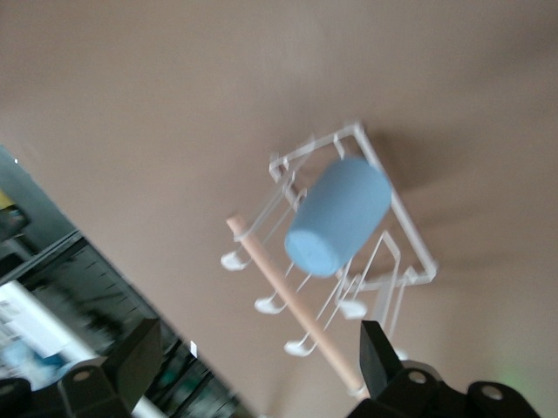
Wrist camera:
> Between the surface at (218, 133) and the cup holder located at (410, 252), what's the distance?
Around 301 mm, point to point.
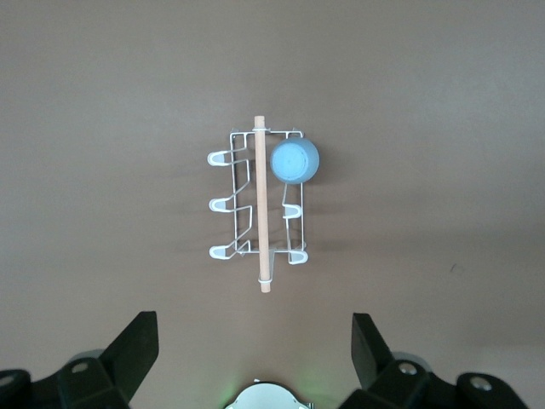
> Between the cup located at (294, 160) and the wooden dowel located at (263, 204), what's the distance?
Around 75 mm, point to point.
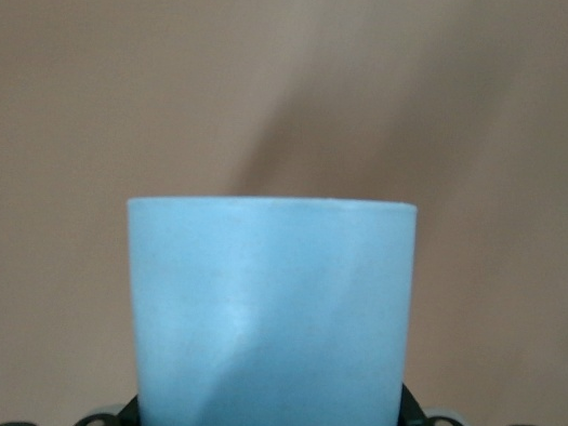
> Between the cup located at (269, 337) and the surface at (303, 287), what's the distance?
Around 20 mm, point to point.
